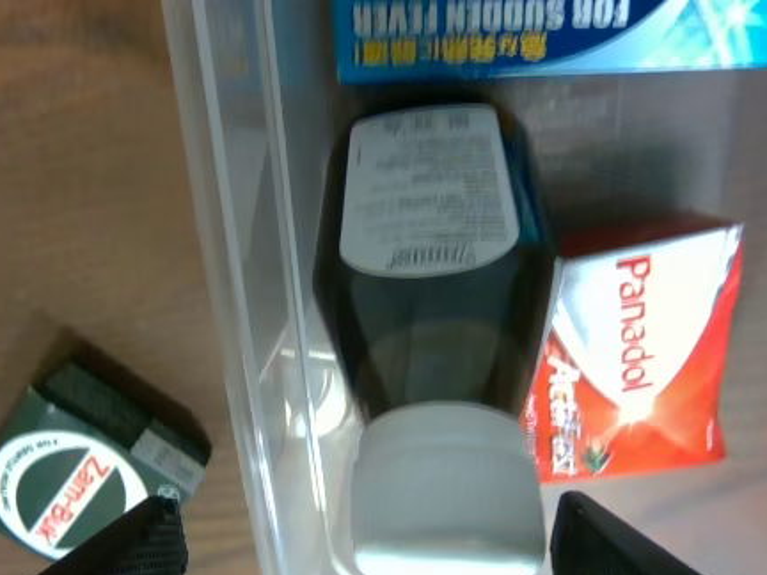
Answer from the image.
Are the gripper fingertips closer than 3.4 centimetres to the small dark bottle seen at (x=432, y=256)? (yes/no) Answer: no
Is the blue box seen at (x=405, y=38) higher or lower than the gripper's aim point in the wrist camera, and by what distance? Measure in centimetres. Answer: up by 7.2 centimetres
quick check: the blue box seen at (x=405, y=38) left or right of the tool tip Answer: right
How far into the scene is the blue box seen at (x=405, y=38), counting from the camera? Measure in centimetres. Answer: about 13.0 centimetres
